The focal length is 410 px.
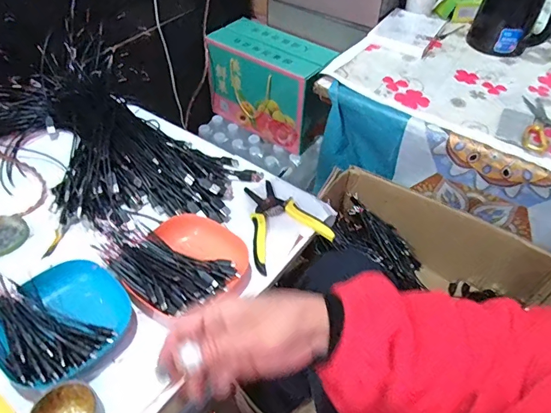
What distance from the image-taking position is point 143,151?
0.623m

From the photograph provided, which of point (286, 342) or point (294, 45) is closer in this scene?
point (286, 342)

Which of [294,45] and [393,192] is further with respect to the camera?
[294,45]

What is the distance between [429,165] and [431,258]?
8.42 inches

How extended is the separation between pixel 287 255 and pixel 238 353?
0.823 feet

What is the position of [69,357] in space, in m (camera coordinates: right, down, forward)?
(-0.221, 0.161, 0.443)

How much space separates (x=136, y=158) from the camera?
61.8 centimetres

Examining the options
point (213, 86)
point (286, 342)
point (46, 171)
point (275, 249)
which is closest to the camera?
point (286, 342)

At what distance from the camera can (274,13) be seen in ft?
3.560

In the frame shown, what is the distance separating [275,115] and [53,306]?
2.426 ft

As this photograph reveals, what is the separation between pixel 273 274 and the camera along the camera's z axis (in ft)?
1.739

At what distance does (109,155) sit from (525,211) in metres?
0.699

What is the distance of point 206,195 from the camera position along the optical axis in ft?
1.961

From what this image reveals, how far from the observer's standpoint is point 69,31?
0.783 m

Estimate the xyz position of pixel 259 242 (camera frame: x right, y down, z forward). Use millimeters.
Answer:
(-21, 49, 562)

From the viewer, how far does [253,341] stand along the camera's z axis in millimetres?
316

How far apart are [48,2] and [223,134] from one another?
21.42 inches

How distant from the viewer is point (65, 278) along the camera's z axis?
1.653 feet

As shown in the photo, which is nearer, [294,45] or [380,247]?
[380,247]

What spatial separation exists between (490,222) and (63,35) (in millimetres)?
874

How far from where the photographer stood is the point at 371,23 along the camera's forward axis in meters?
0.970

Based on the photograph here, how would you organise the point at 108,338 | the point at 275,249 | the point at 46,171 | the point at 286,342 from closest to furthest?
the point at 286,342 → the point at 108,338 → the point at 275,249 → the point at 46,171

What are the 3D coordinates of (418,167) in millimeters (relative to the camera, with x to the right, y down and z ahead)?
(275, -75, 800)
